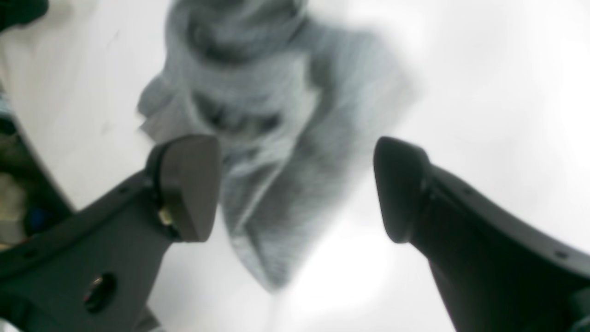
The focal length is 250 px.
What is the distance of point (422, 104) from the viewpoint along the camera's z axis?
207 mm

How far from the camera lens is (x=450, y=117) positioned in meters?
0.200

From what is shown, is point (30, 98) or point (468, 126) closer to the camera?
point (468, 126)

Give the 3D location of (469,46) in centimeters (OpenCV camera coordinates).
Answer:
(14.4, -9.9, 20.8)

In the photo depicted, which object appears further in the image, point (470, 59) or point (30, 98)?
point (30, 98)

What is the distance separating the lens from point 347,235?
0.202 meters

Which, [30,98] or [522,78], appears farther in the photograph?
[30,98]

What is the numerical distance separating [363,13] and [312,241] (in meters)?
0.215

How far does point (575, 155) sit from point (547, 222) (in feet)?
0.171

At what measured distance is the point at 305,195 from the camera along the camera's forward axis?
210 mm

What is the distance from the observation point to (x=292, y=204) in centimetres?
21.1

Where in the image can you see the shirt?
(276, 115)

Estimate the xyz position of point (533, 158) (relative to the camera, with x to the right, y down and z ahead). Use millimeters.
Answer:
(171, -5, 179)

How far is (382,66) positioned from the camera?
222mm

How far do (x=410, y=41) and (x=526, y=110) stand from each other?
105 millimetres

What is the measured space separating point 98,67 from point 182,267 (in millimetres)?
278

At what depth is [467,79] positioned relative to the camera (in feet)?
0.665

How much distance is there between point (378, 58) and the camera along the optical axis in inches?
8.85
